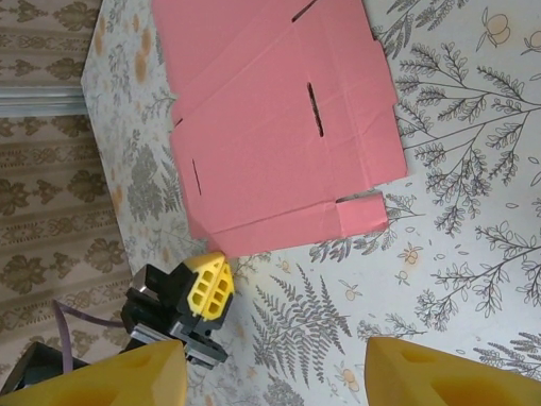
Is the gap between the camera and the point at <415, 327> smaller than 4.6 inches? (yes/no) no
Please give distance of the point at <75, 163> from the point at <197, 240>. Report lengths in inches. 18.0 inches
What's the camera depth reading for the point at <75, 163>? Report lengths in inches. 32.0 inches
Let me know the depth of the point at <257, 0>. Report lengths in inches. 12.9 inches
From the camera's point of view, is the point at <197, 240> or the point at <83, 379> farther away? the point at <197, 240>
